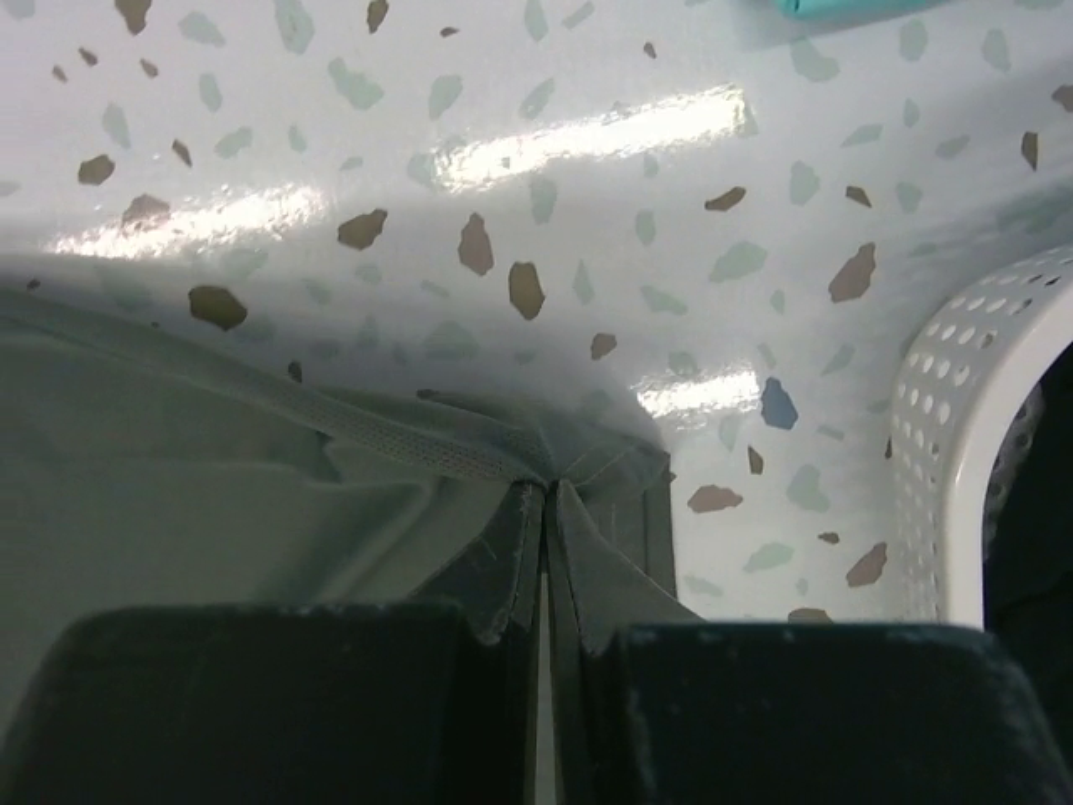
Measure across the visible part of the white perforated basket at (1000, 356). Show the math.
Real size ≈ 11.9 cm
Edge pixels: (910, 593), (1014, 265)
Apparent size = sqrt((1014 - 910)^2 + (593 - 265)^2) = 344 px
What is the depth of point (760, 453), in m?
0.25
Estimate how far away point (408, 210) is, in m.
0.23
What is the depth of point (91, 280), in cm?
23.6
